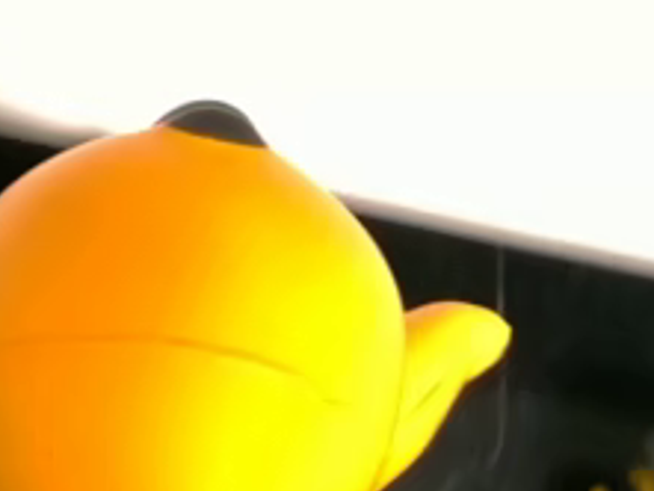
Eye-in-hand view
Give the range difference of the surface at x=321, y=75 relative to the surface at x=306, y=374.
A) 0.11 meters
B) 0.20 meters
B

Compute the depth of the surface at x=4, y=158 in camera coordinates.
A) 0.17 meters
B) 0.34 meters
B

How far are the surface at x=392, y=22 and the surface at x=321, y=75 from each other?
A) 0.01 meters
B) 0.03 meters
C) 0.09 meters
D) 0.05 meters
B

